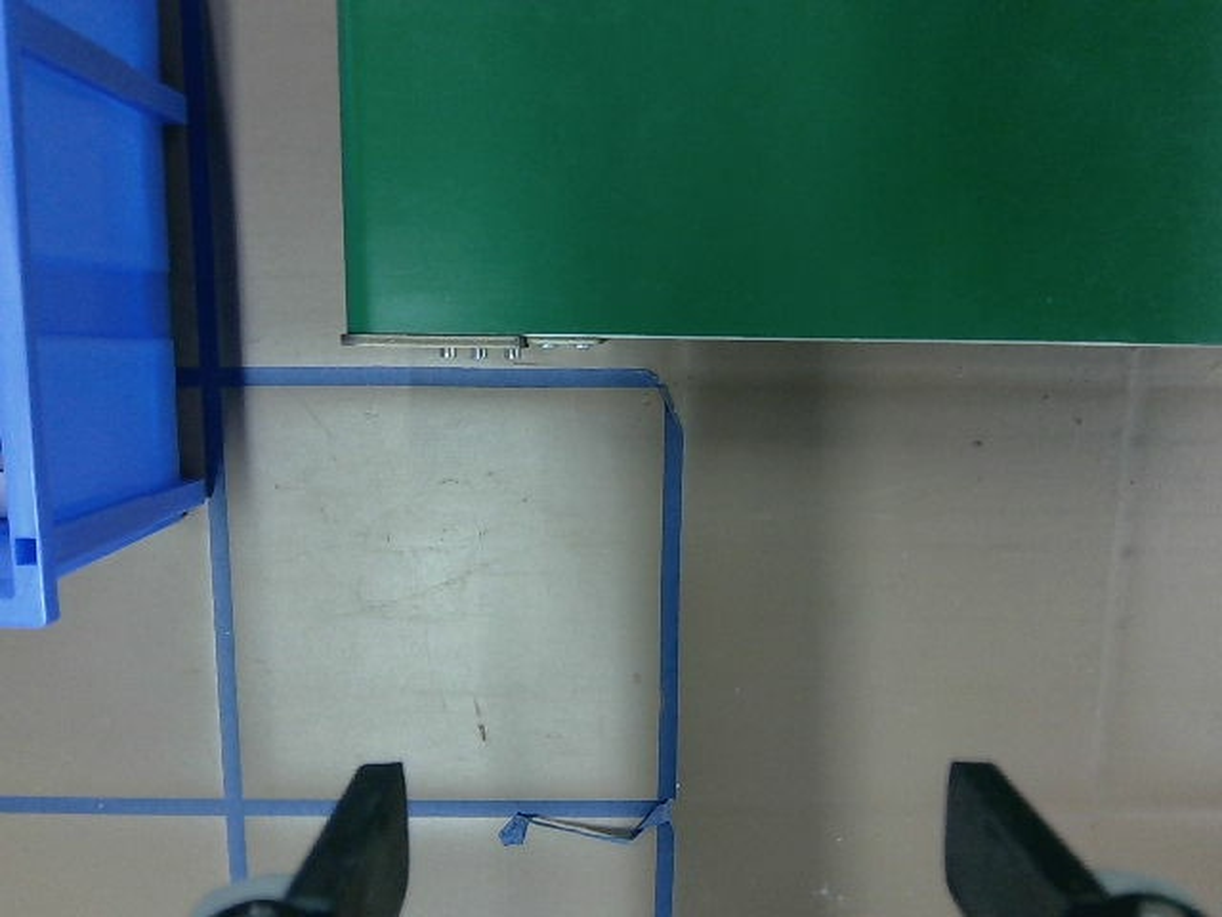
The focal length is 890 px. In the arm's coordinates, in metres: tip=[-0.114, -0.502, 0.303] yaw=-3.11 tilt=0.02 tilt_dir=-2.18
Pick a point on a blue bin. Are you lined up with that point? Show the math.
Blue bin: pixel (88, 287)
Where the gripper would land: (636, 515)
Offset right in the image: about -0.230 m
Offset up in the image: about 0.116 m
Image right, in the arm's axes = (cos(yaw), sin(yaw)) = (cos(-3.11), sin(-3.11)) = (-1.000, -0.032)
Image up, in the arm's axes = (-sin(yaw), cos(yaw)) = (0.032, -1.000)
Move = offset right * image right + offset up * image up = -0.230 * (-1.000, -0.032) + 0.116 * (0.032, -1.000) = (0.234, -0.109) m
New position = tip + move = (-0.114, -0.502) + (0.234, -0.109) = (0.120, -0.611) m
Distance to move = sqrt(0.234^2 + (-0.109)^2) = 0.258 m
Lined up (within 0.02 m)? 0.258 >= 0.02, so no
